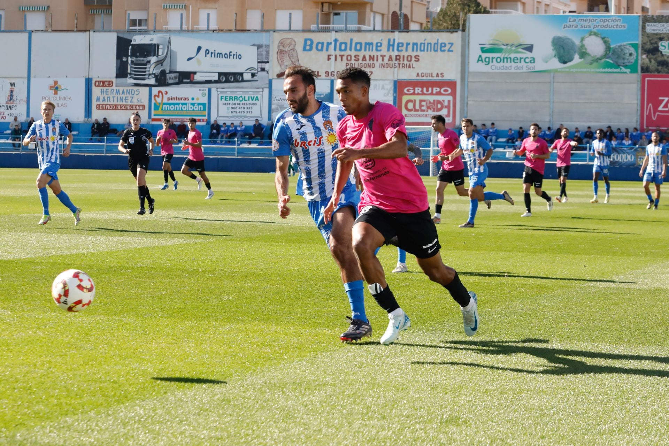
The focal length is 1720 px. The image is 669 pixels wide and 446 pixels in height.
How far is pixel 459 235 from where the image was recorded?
29.8m

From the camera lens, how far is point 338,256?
13.2 m

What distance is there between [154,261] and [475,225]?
1397 centimetres

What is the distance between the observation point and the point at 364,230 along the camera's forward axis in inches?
480

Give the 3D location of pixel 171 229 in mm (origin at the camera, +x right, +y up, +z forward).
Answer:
(-2808, -117, 29687)

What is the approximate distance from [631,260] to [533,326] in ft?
32.4

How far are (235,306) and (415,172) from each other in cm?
326

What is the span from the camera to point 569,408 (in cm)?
928

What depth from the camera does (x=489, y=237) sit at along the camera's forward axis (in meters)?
29.6

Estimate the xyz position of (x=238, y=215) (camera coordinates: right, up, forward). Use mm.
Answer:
(-2037, 158, 36406)

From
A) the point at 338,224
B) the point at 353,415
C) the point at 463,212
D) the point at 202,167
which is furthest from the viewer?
the point at 202,167

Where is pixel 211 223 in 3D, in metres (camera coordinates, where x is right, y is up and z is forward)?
(-2.31, -0.02, 32.28)

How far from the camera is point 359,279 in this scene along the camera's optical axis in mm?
13141

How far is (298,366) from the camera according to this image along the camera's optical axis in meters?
10.9

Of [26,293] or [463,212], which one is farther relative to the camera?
[463,212]

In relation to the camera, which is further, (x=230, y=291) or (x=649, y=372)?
(x=230, y=291)

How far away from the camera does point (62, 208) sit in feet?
126

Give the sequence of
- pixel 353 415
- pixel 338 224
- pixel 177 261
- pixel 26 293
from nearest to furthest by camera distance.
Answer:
1. pixel 353 415
2. pixel 338 224
3. pixel 26 293
4. pixel 177 261

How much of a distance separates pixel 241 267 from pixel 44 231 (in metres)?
8.32

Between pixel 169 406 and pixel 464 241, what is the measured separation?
19.2 meters

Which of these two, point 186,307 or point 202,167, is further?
point 202,167

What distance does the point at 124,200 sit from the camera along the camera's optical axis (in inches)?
1718

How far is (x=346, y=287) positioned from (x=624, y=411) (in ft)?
13.7
